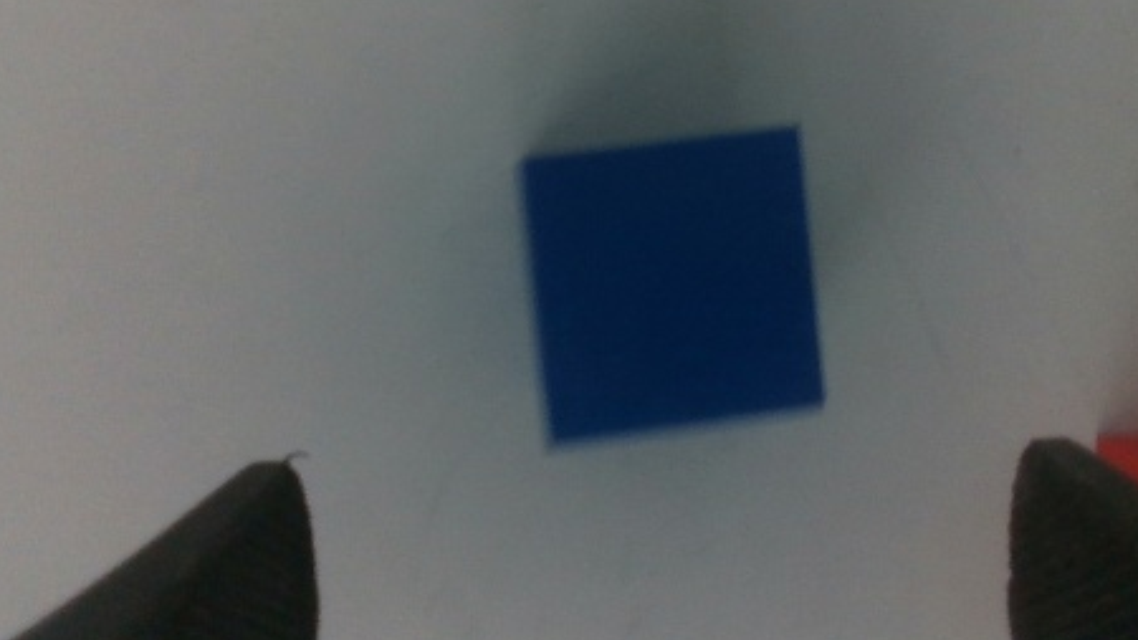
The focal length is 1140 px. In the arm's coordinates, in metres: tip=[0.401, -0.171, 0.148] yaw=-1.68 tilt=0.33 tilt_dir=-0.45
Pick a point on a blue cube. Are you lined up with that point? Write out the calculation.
Blue cube: pixel (668, 282)
Where the gripper would land: (603, 379)
Error right in the image: about 0.012 m
Error up in the image: about 0.016 m
Image right, in the arm's axes = (cos(yaw), sin(yaw)) = (cos(-1.68), sin(-1.68)) = (-0.109, -0.994)
Image up, in the arm's axes = (-sin(yaw), cos(yaw)) = (0.994, -0.109)
Move = error right * image right + error up * image up = 0.012 * (-0.109, -0.994) + 0.016 * (0.994, -0.109) = (0.015, -0.014) m
Target = tip + move = (0.401, -0.171) + (0.015, -0.014) = (0.416, -0.185) m
Length of the move = sqrt(0.015^2 + (-0.014)^2) = 0.021 m
Lined up (within 0.02 m)? 0.021 >= 0.02, so no
